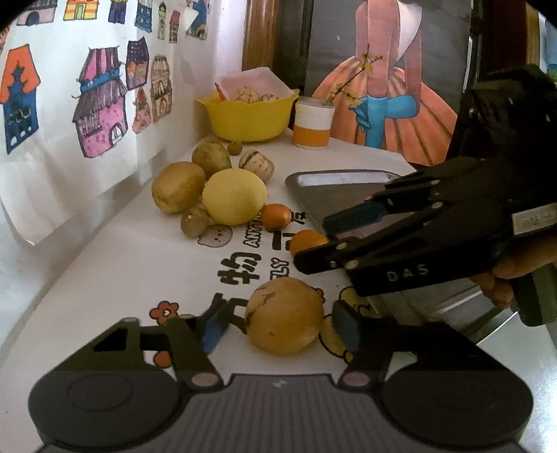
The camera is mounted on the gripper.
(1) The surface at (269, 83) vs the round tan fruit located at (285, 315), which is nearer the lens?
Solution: The round tan fruit located at (285, 315)
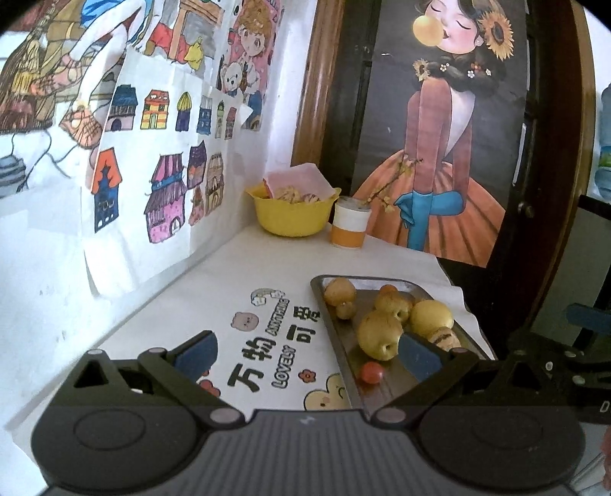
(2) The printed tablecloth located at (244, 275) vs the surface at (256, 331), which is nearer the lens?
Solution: The surface at (256, 331)
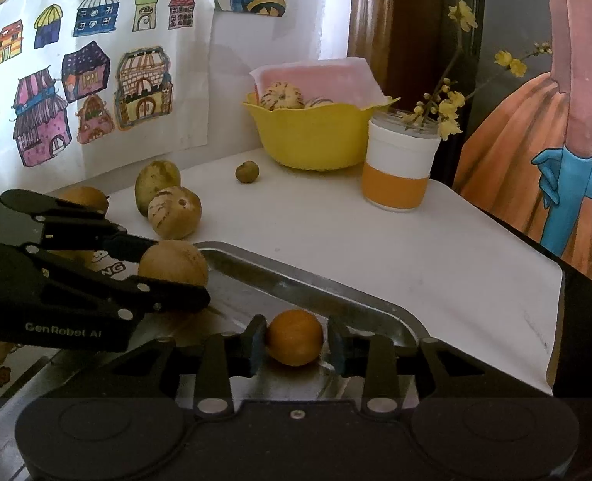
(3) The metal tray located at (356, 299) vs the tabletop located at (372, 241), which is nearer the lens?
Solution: The metal tray
